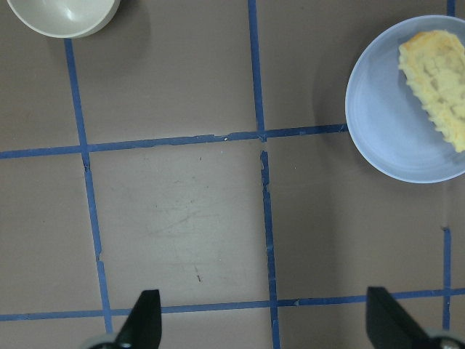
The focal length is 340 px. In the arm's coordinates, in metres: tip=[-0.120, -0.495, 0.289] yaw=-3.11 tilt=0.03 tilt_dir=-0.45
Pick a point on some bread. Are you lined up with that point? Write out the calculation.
Bread: pixel (439, 81)
Going straight down, the gripper lands at: (251, 196)
Error right in the image ≈ 0.218 m
Error up in the image ≈ 0.137 m
Image right, in the arm's axes = (cos(yaw), sin(yaw)) = (cos(-3.11), sin(-3.11)) = (-1.000, -0.032)
Image up, in the arm's axes = (-sin(yaw), cos(yaw)) = (0.032, -1.000)
Move = error right · image right + error up · image up = 0.218 · (-1.000, -0.032) + 0.137 · (0.032, -1.000) = (-0.214, -0.144) m
Target = tip + move = (-0.120, -0.495) + (-0.214, -0.144) = (-0.334, -0.639) m
Distance to move = √((-0.214)² + (-0.144)²) = 0.258 m
Lined up (within 0.02 m)? 0.258 ≥ 0.02, so no
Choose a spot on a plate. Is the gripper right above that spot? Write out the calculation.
Plate: pixel (385, 117)
Going straight down, the gripper lands at: (251, 196)
Error right in the image ≈ 0.175 m
Error up in the image ≈ 0.101 m
Image right, in the arm's axes = (cos(yaw), sin(yaw)) = (cos(-3.11), sin(-3.11)) = (-1.000, -0.032)
Image up, in the arm's axes = (-sin(yaw), cos(yaw)) = (0.032, -1.000)
Move = error right · image right + error up · image up = 0.175 · (-1.000, -0.032) + 0.101 · (0.032, -1.000) = (-0.172, -0.107) m
Target = tip + move = (-0.120, -0.495) + (-0.172, -0.107) = (-0.292, -0.602) m
Distance to move = √((-0.172)² + (-0.107)²) = 0.203 m
Lined up (within 0.02 m)? 0.203 ≥ 0.02, so no
